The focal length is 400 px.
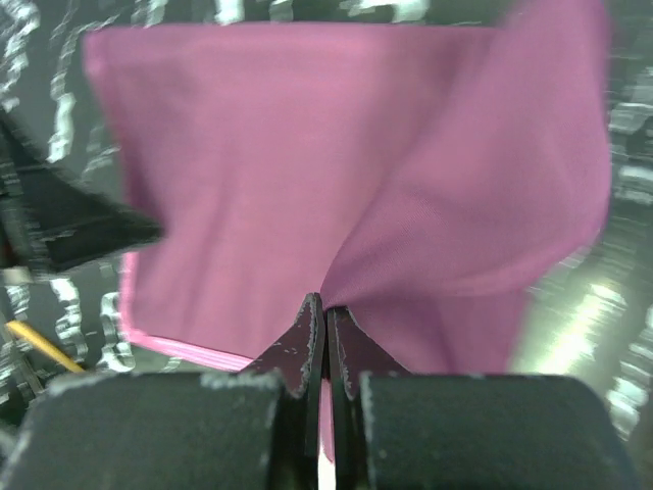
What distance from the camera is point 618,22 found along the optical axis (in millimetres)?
206

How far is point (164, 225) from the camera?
29.6cm

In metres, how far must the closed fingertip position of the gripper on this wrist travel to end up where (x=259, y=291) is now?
0.15

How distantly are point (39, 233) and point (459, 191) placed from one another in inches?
9.39

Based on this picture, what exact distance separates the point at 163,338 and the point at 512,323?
0.26 meters

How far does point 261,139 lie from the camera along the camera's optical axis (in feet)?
0.87

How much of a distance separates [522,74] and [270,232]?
0.583 ft

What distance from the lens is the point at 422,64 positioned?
230 mm

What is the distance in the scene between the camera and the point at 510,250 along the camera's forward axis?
231 mm

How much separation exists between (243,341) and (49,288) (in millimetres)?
182

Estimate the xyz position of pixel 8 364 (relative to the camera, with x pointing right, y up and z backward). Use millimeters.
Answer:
(-302, -108, -371)

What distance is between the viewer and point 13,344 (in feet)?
1.19

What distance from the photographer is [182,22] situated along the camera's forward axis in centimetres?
26.1

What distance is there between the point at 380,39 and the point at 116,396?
0.809 feet

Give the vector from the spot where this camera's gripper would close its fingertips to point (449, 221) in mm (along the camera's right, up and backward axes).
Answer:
(69, 36, -78)

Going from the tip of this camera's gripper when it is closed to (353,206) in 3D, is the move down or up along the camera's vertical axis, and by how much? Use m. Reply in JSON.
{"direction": "up", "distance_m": 0.047}

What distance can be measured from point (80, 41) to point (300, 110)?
0.17 m

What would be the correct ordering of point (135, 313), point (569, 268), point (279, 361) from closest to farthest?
1. point (279, 361)
2. point (569, 268)
3. point (135, 313)

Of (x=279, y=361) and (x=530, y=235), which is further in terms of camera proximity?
(x=530, y=235)

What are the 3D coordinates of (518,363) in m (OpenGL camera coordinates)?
(0.121, -0.074, -0.256)

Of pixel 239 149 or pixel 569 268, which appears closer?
pixel 569 268

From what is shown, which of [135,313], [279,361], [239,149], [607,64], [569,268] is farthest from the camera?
[135,313]

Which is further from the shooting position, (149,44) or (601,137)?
(149,44)

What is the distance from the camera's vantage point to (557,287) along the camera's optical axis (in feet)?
0.79

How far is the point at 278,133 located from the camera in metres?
0.26

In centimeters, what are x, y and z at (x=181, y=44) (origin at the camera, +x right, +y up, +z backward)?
(-10.0, 13.7, -26.4)

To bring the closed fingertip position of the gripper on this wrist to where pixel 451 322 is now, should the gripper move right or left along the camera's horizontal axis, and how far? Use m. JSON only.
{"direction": "right", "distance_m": 0.074}
